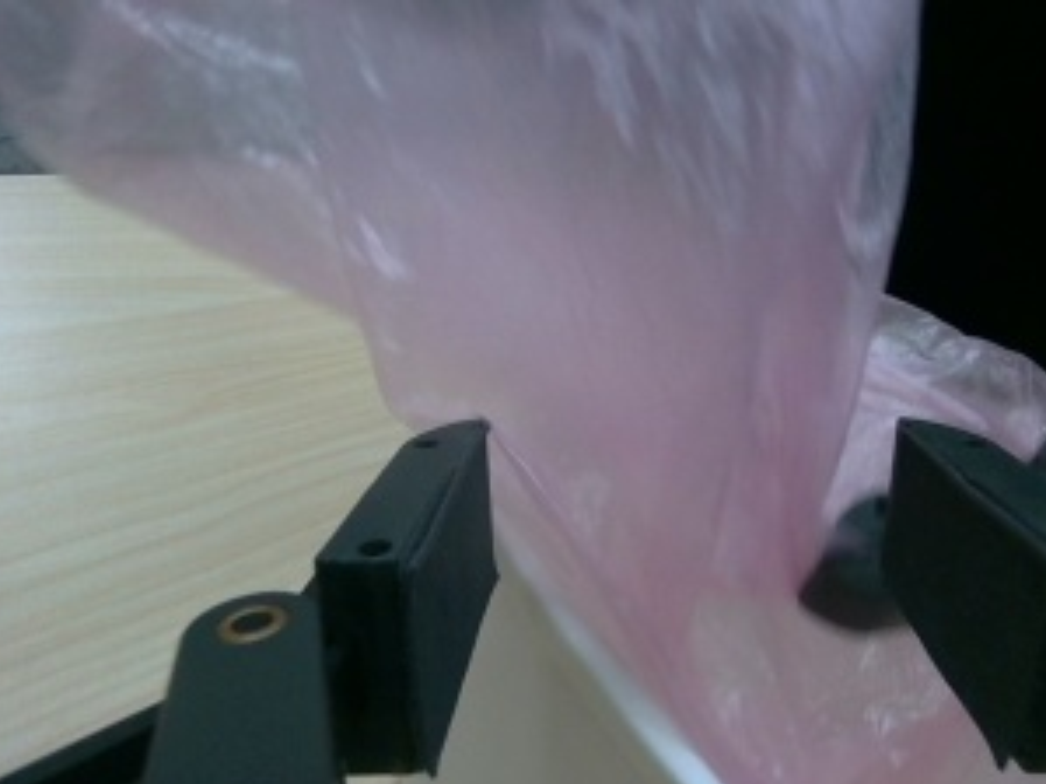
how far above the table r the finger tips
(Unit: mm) 187mm
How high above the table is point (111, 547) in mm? 0mm
